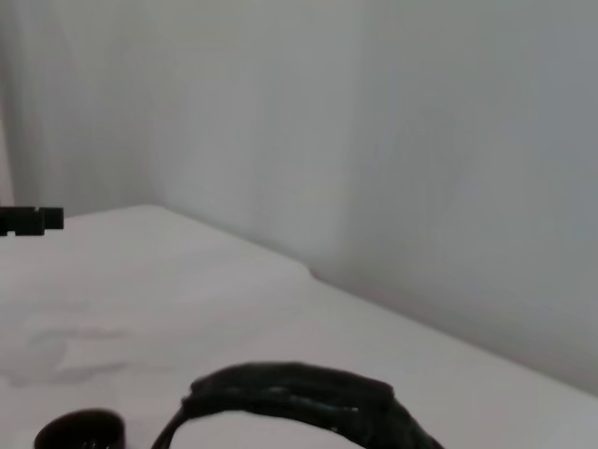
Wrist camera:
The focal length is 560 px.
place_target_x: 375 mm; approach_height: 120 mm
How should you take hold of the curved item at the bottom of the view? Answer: Close gently around its thick middle part and lift slowly, since it may be flexible or slip.
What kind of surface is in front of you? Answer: A plain white surface
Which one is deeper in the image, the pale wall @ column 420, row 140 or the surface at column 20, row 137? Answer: surface at column 20, row 137
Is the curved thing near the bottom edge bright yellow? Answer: No, the curved thing near the bottom edge is black or very dark.
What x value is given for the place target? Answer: The place target's x value is 375 mm.
